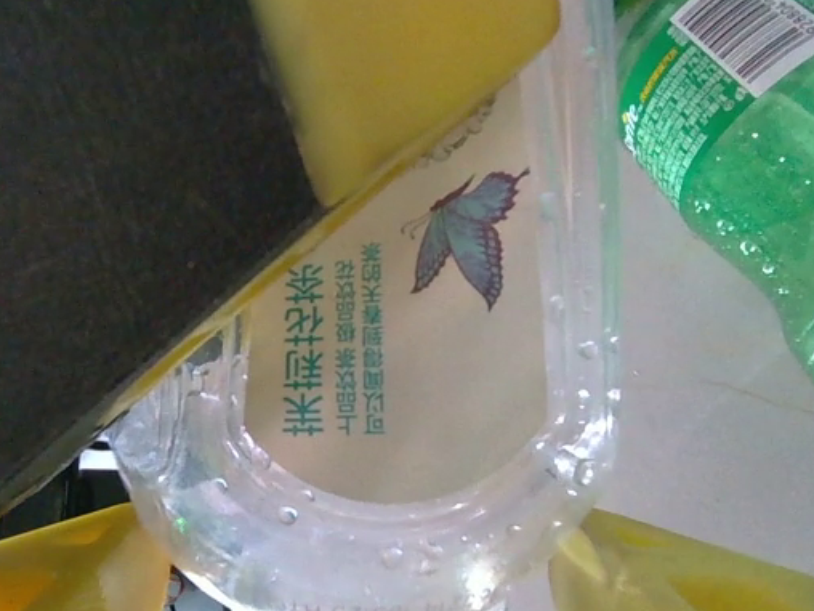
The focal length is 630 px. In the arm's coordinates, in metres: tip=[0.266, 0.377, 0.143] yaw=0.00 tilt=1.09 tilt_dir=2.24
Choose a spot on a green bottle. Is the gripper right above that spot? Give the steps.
Green bottle: pixel (744, 29)
Going straight down, the gripper lands at: (715, 522)
Gap right in the image ≈ 0.046 m
Gap up in the image ≈ 0.100 m
Image right, in the arm's axes = (cos(yaw), sin(yaw)) = (cos(0.00), sin(0.00)) = (1.000, 0.000)
Image up, in the arm's axes = (-sin(yaw), cos(yaw)) = (0.000, 1.000)
Move = gap right · image right + gap up · image up = 0.046 · (1.000, 0.000) + 0.100 · (0.000, 1.000) = (0.046, 0.100) m
New position = tip + move = (0.266, 0.377) + (0.046, 0.100) = (0.312, 0.477) m
Distance to move = √(0.046² + 0.100²) = 0.110 m
Lined up (within 0.02 m)? 0.110 ≥ 0.02, so no
